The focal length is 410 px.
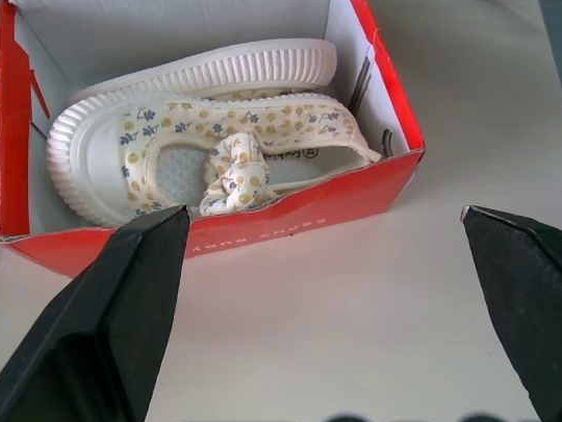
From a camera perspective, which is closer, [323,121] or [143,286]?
[143,286]

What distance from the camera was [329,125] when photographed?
0.721 ft

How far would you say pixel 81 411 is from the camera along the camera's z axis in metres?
0.062

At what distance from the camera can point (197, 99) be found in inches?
8.52

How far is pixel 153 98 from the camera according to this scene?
0.687 feet

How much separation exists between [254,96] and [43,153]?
115 mm

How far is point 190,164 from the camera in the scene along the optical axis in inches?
8.45

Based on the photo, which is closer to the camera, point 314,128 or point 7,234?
point 7,234

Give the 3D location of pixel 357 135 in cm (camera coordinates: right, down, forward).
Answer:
(4.0, -4.0, 21.4)

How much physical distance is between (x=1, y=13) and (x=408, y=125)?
20.9 centimetres

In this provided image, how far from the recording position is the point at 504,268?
0.271 feet

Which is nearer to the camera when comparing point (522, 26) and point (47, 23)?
point (47, 23)

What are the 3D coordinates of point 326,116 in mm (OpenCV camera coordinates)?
(25, -52, 223)

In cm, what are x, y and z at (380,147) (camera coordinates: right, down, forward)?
(5.5, -3.5, 22.3)

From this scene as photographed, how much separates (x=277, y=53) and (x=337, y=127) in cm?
5.4

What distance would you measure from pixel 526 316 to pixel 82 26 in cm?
25.0

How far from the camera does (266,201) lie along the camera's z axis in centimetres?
20.5

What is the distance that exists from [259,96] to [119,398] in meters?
0.196

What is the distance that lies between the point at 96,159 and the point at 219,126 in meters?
0.063

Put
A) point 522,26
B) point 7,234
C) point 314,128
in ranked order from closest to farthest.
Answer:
1. point 7,234
2. point 314,128
3. point 522,26

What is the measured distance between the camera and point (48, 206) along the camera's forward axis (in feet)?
0.670

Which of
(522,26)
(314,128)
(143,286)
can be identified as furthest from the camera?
(522,26)

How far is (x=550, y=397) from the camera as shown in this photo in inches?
2.74
